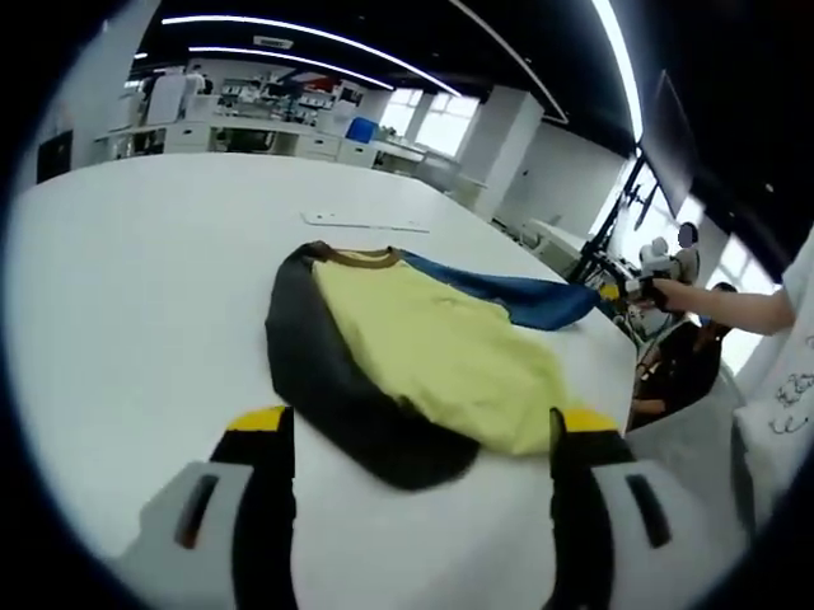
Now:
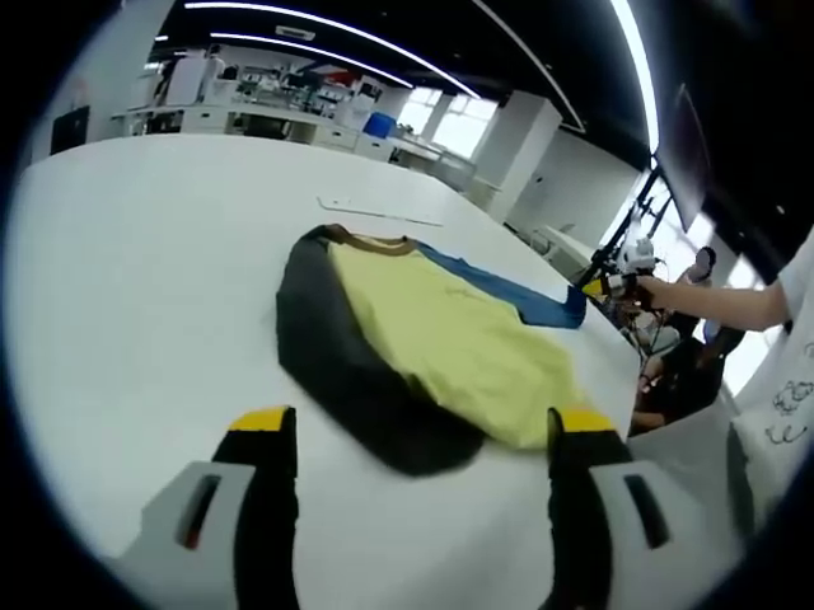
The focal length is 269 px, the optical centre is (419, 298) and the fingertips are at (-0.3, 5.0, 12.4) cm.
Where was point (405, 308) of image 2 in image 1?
[392, 323]
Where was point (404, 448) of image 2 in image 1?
[399, 464]
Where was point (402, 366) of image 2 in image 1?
[392, 388]
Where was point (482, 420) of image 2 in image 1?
[476, 431]
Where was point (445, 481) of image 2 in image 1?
[442, 493]
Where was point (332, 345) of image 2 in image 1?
[323, 370]
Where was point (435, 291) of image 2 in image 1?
[422, 302]
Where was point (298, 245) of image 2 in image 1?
[283, 267]
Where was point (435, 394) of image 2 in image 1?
[427, 412]
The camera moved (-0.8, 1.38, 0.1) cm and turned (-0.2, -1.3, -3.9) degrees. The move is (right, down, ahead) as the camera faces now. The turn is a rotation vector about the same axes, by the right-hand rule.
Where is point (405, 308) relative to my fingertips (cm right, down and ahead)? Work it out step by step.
In image 1: (392, 323)
Lens distortion: too large to triangulate
Depth ≈ 28.1 cm
Right of the camera = (x - centre x) × depth / focal length = (405 - 419) × 28.1 / 269 = -1.5 cm
Down from the camera = (y - centre y) × depth / focal length = (308 - 298) × 28.1 / 269 = 1.0 cm
Offset = (right, down, depth) - fingertips = (-1.5, 1.0, 28.1) - (-0.3, 5.0, 12.4) = (-1.2, -4.0, 15.7) cm
If I closed now, would that point be between the fingertips? no
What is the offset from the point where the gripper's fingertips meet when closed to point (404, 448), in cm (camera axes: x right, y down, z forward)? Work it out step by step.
In image 1: (399, 464)
Lens distortion: too large to triangulate
Depth ≈ 16.9 cm
Right of the camera ≈ -1.0 cm
Down from the camera ≈ 10.6 cm
Offset = (right, down, depth) - fingertips = (-1.0, 10.6, 16.9) - (-0.3, 5.0, 12.4) = (-0.7, 5.6, 4.5) cm
If I closed now, would that point be between the fingertips? no
